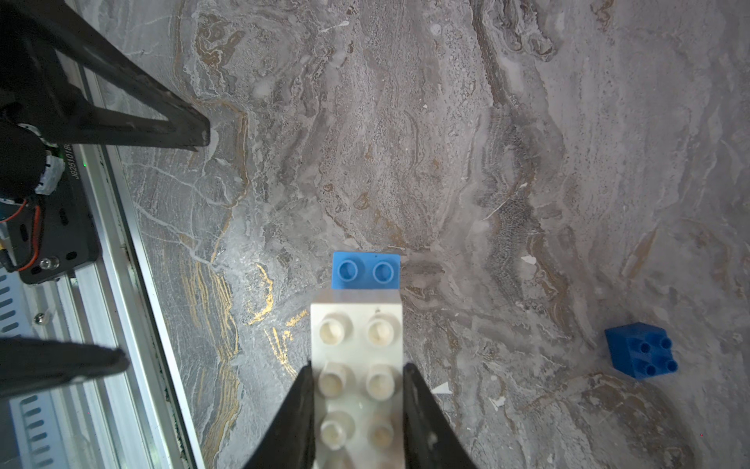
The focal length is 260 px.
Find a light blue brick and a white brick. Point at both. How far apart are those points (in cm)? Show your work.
Light blue brick: at (365, 269), depth ~ 10.9 cm
White brick: at (356, 320), depth ~ 9.0 cm
Offset in the image plane ~ 1.4 cm
Depth offset = 10.9 - 9.0 = 1.9 cm
Distance = sqrt(offset in the image plane**2 + depth offset**2) = sqrt(1.4**2 + 1.9**2) = 2.4 cm
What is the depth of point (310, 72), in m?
0.250
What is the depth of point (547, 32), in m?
0.243
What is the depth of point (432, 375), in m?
0.230
